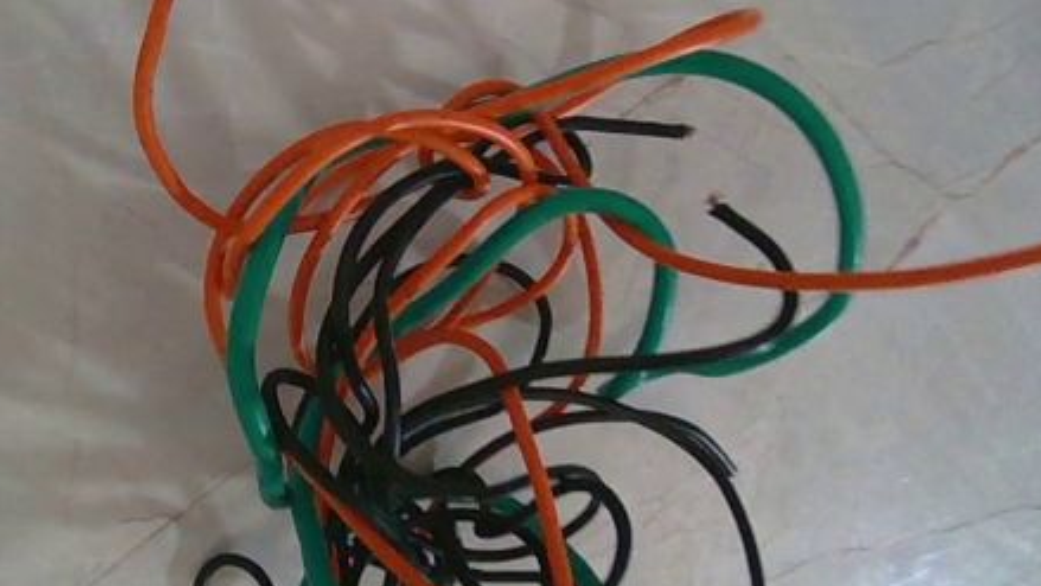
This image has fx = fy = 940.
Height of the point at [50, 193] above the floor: 0.0 centimeters.
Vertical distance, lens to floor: 12.4 centimeters.
